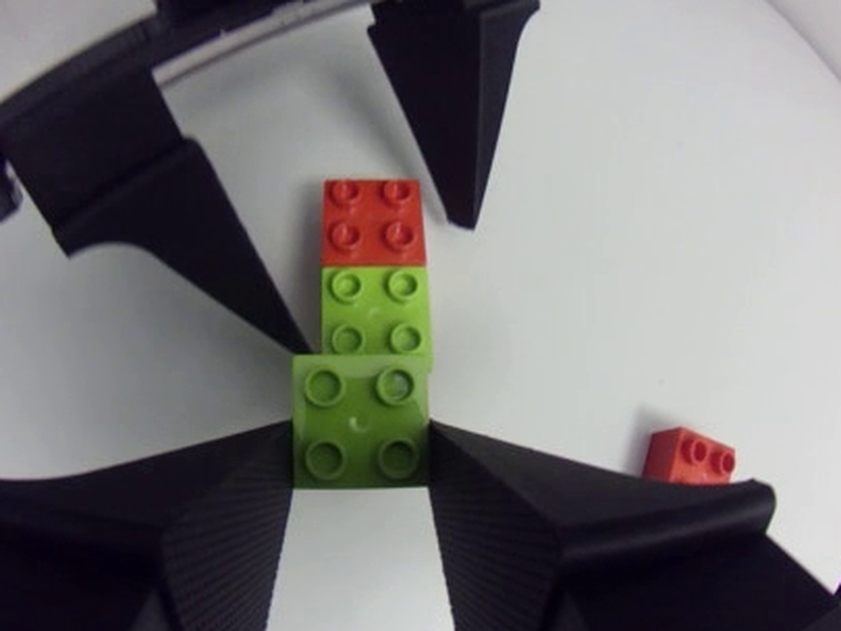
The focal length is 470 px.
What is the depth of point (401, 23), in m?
0.126
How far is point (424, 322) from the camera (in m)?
0.131
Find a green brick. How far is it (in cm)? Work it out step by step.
Position in the image: (360, 393)
Edges: (293, 421), (428, 421)
Size in pixels = 428 - 293 = 135 px
Actual size ≈ 3.0 cm
Depth = focal length * actual size / size in pixels = 470 * 3.0 / 135 = 10.4 cm
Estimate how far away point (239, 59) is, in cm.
20.9
